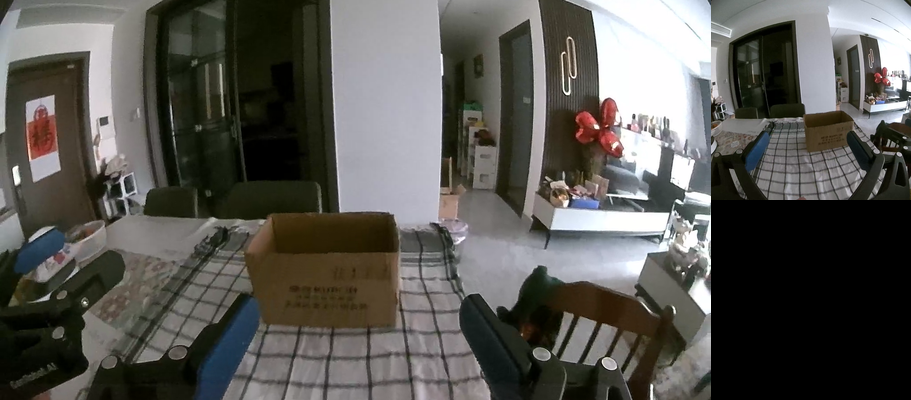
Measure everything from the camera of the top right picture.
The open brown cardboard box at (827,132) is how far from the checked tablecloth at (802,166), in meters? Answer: 0.18 metres.
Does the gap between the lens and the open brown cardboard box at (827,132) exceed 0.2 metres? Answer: Yes.
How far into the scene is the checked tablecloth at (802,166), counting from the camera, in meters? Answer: 0.33 metres.
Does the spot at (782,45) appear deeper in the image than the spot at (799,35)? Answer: Yes.
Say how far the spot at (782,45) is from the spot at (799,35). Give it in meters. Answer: 0.39 metres.
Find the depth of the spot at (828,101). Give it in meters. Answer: 1.61 metres.
